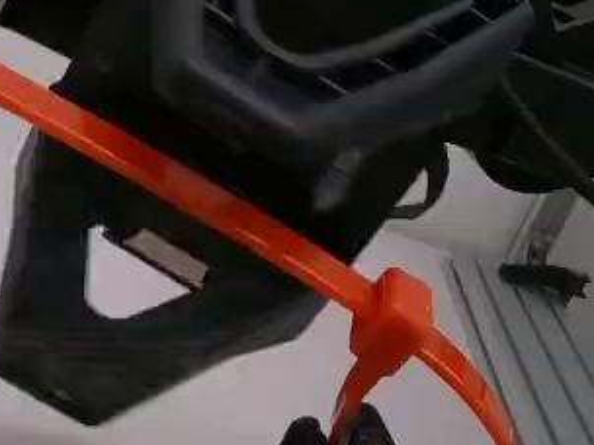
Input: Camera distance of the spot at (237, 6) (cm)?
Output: 8.7
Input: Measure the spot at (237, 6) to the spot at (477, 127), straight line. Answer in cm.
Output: 15.1
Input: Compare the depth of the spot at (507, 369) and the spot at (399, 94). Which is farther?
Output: spot at (507, 369)
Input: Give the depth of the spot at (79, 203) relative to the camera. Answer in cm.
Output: 12.1
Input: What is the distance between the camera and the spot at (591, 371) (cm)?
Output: 75.0
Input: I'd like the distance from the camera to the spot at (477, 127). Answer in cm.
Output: 22.5
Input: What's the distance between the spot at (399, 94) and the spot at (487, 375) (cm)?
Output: 66.4
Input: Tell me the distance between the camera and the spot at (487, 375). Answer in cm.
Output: 72.3
